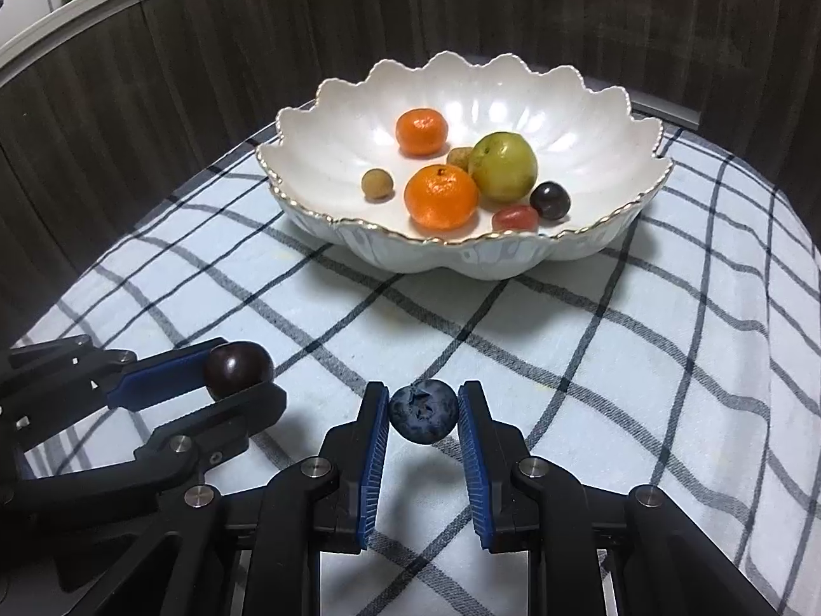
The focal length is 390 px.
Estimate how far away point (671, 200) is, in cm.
26.7
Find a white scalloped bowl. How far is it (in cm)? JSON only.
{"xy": [588, 143], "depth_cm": 28.8}
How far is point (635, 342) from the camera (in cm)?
18.6
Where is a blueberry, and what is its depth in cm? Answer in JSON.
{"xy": [425, 407], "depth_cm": 11.4}
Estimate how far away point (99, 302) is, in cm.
24.7
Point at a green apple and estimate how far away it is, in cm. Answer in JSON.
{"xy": [503, 163], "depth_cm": 23.7}
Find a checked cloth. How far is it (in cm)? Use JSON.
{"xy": [683, 358], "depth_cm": 17.3}
